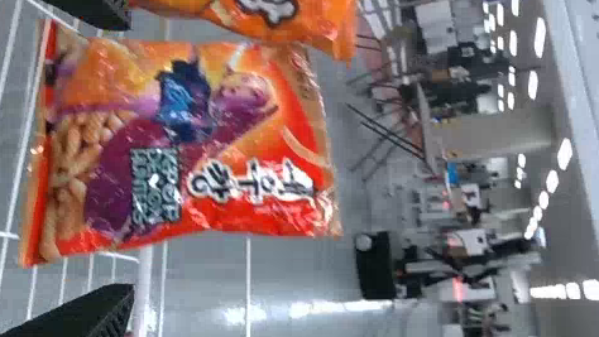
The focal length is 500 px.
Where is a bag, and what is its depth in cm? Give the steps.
Location: (167, 139)
Edge pixels: (34, 144), (323, 115)
Size in pixels = √((323 - 34)² + (144 - 115)²) = 290 px
Real size ≈ 21.1 cm
Distance = focal length · real size / size in pixels = 500 · 21.1 / 290 = 36.4 cm
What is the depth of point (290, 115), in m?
0.39
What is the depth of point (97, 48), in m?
0.35
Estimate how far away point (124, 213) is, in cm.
32.4
